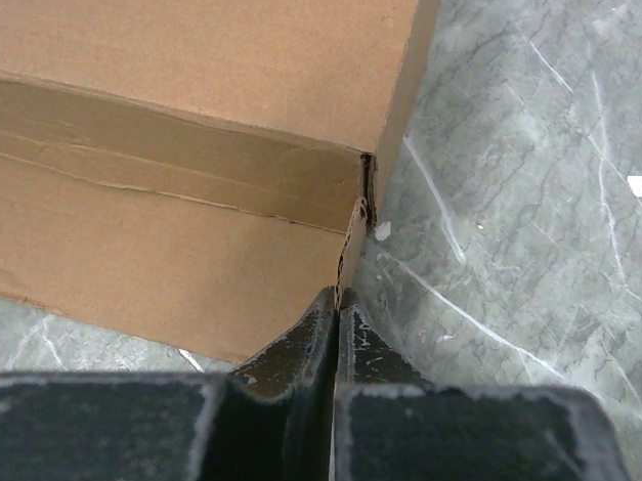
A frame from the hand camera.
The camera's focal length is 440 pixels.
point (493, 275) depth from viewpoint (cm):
16.3
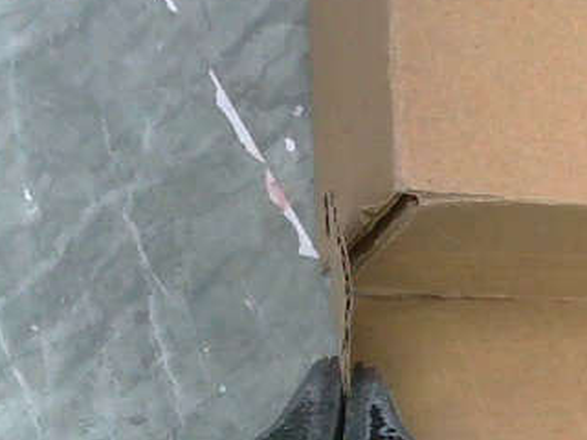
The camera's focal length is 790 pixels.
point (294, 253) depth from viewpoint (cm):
18.3
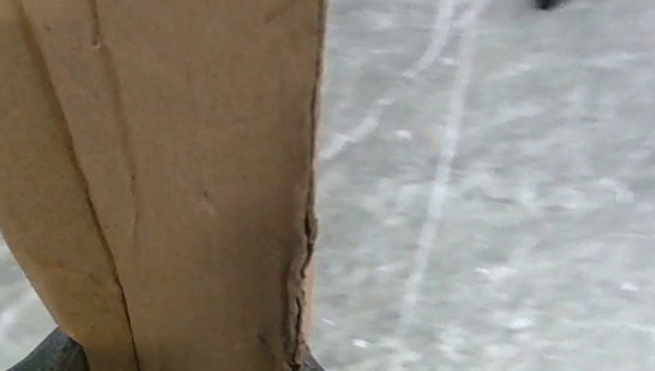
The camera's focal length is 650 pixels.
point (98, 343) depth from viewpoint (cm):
11.1
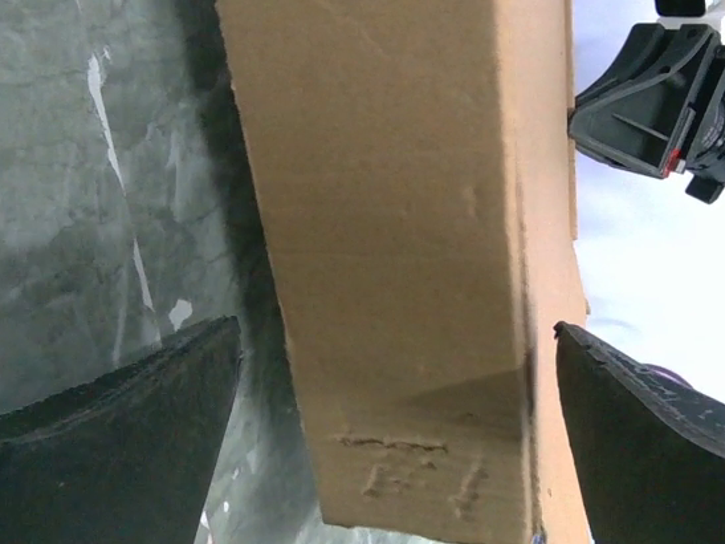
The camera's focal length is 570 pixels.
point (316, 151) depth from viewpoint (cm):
11.6
